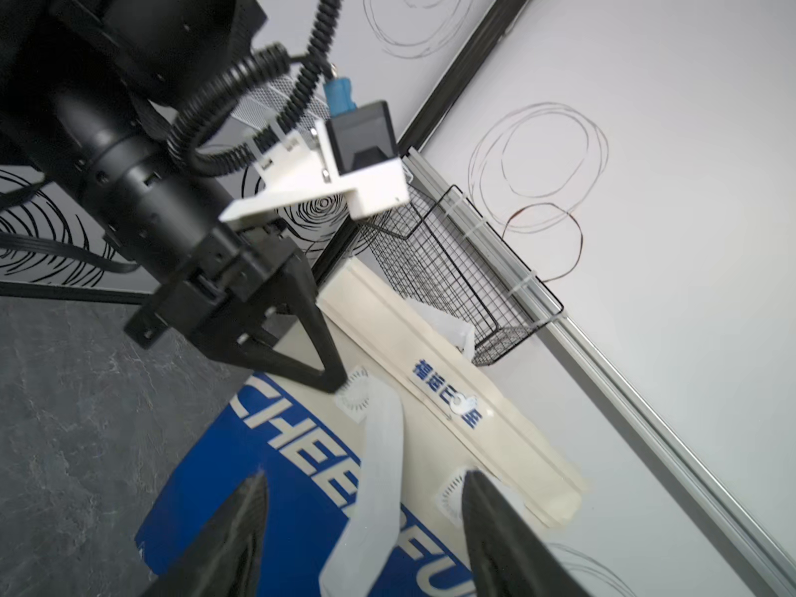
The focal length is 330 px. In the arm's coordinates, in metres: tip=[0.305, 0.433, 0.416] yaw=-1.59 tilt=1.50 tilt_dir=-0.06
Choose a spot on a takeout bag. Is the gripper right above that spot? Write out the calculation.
Takeout bag: at (290, 495)
Going straight down, the gripper lands: below the picture
Offset right in the picture ~ 0.026 m
Offset up in the picture ~ 0.065 m
Picture right, in the arm's axes = (cos(yaw), sin(yaw)) = (cos(-1.59), sin(-1.59)) = (-0.019, -1.000)
Picture up, in the arm's axes = (-sin(yaw), cos(yaw)) = (1.000, -0.019)
Move = offset right * picture right + offset up * picture up = 0.026 * (-0.019, -1.000) + 0.065 * (1.000, -0.019) = (0.065, -0.027) m
Target = tip + move = (0.305, 0.433) + (0.065, -0.027) = (0.370, 0.406) m
Length of the move = sqrt(0.065**2 + (-0.027)**2) = 0.070 m
Lined up (within 0.02 m)? 0.070 >= 0.02, so no
